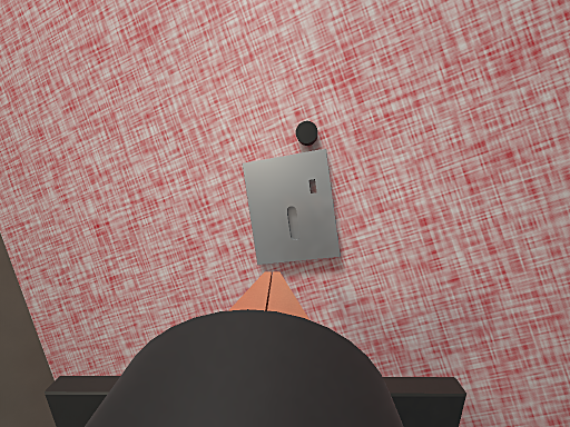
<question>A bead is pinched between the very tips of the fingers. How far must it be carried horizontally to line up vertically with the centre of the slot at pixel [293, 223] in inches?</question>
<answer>0.9</answer>
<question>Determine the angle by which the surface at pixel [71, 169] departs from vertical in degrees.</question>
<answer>90</answer>
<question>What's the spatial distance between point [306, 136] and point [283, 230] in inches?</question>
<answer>3.6</answer>
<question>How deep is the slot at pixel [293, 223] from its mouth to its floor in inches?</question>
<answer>0.2</answer>
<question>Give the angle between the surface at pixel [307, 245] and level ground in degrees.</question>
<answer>0</answer>
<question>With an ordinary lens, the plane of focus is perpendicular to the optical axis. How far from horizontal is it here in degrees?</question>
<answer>10</answer>
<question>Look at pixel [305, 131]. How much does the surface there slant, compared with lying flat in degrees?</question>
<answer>0</answer>
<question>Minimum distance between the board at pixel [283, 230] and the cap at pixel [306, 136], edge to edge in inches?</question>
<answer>0.3</answer>
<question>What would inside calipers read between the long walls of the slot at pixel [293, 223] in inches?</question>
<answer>0.4</answer>
